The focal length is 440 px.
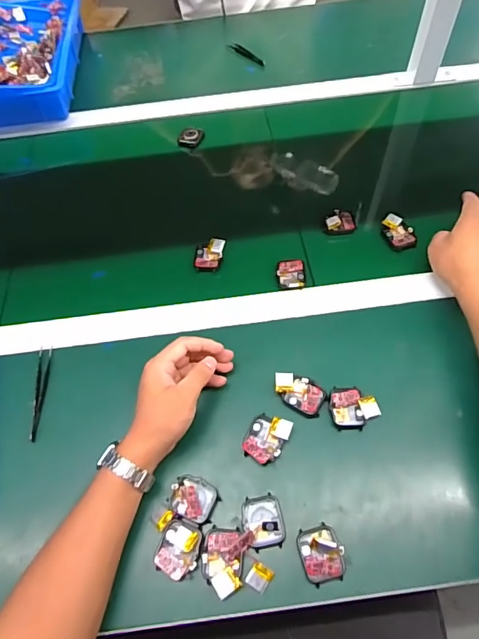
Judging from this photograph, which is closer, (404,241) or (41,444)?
(41,444)

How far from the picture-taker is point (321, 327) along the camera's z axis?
0.518 m

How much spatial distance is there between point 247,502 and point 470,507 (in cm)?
21.4

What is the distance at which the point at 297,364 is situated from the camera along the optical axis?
0.499 m

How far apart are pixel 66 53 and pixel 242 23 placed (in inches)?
16.11

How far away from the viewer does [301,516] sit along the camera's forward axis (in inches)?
16.83

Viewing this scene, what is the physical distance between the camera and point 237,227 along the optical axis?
1.447 meters

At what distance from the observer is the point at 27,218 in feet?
3.742

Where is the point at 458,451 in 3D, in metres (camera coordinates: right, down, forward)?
(0.220, 0.133, 0.441)

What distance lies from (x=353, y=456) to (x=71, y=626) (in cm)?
29.0

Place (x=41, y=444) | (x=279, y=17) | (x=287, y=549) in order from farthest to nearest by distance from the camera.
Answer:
(x=279, y=17) → (x=41, y=444) → (x=287, y=549)

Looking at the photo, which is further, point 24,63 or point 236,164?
point 236,164

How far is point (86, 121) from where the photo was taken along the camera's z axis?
77.3cm

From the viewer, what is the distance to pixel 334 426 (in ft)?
1.536

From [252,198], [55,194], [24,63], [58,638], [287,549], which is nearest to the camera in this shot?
[58,638]

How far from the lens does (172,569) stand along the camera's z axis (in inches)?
15.83

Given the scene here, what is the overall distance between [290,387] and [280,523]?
136 millimetres

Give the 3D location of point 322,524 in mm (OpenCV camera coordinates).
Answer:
(80, 198, 423)

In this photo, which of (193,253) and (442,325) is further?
(193,253)

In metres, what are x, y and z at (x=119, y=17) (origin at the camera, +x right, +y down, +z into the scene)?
(-0.585, -1.465, 2.134)

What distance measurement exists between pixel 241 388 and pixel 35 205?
900 mm

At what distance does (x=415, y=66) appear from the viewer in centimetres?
73.9

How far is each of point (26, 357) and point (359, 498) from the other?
0.401 m
